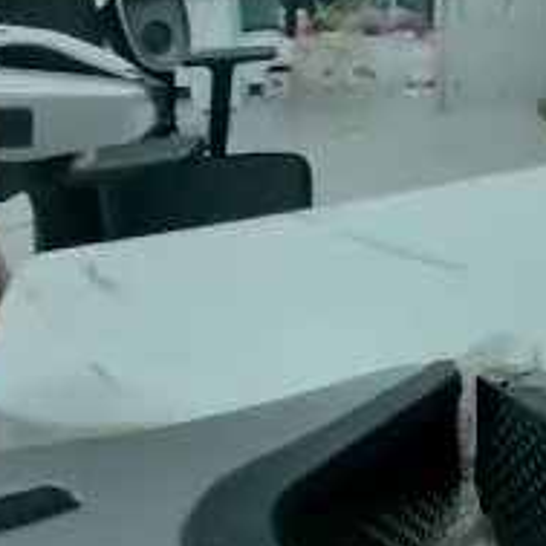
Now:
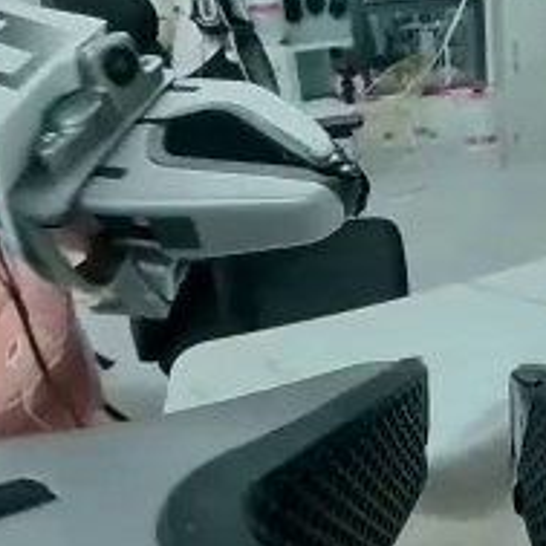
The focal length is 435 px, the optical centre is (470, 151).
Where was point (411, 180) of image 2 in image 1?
[347, 120]
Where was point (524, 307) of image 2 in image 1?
[338, 240]
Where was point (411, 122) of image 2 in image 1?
[351, 61]
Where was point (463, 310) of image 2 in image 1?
[280, 238]
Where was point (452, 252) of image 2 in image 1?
[375, 193]
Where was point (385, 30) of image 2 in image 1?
out of view
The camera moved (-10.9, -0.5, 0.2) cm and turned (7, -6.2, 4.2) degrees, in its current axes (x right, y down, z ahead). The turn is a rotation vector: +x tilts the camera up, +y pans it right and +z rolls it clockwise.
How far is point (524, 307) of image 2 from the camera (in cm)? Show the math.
Same point in image 1: (338, 240)
Lens distortion: too large to triangulate
Estimated depth ≈ 34.7 cm
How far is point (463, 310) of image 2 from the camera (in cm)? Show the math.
Same point in image 1: (280, 238)
Lens distortion: too large to triangulate
Estimated depth ≈ 34.7 cm
